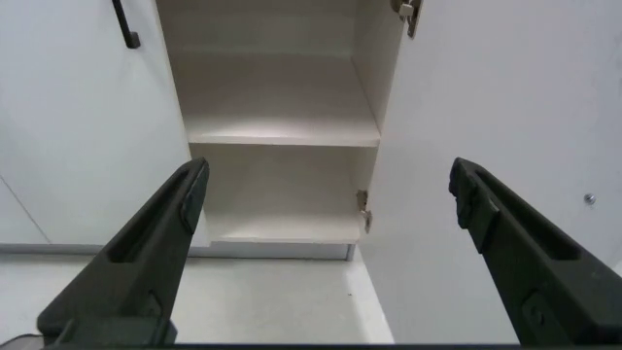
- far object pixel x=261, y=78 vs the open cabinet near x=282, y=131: Pixel x=261, y=78
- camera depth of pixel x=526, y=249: 3 inches
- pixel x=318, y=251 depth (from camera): 34 inches
